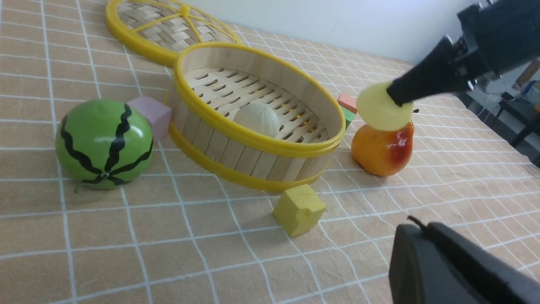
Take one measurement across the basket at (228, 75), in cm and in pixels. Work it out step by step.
True size ≈ 18.9 cm
Edge pixels: (173, 84), (331, 153)
Size in pixels = sqrt((331 - 173)^2 + (153 - 84)^2) = 172 px
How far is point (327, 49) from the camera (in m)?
0.93
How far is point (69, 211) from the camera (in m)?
0.30
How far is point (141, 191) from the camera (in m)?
0.35
